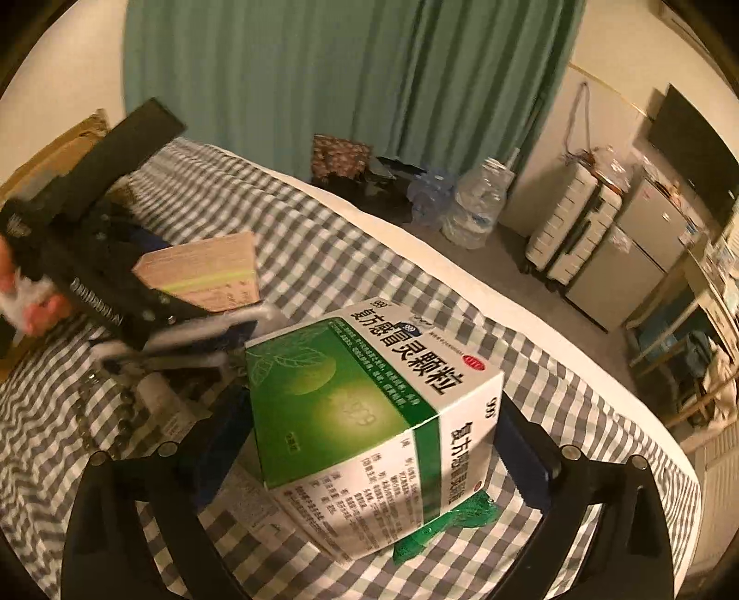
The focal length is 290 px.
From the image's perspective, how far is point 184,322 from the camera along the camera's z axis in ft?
0.443

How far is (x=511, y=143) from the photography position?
4.348ft

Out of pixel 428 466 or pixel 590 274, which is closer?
pixel 428 466

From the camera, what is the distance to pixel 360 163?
147.7 centimetres

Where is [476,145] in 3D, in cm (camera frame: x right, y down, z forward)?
(67.0, -103.0, 147.5)

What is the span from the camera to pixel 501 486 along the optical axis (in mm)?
153

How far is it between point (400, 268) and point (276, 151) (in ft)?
3.660

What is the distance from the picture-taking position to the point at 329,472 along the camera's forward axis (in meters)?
0.068

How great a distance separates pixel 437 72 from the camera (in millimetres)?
1275

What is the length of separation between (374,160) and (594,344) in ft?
5.494

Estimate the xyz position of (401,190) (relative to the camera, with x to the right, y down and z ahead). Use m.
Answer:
(0.181, -0.662, 1.472)

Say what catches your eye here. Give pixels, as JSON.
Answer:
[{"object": "green packet", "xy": [444, 522]}, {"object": "bead chain", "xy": [106, 416]}]

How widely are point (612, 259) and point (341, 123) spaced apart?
1.600m

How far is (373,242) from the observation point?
274mm

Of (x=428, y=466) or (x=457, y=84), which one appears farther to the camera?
(x=457, y=84)

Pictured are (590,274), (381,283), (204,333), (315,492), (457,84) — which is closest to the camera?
(315,492)

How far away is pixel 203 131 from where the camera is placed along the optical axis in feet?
2.409

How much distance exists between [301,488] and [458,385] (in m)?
0.056
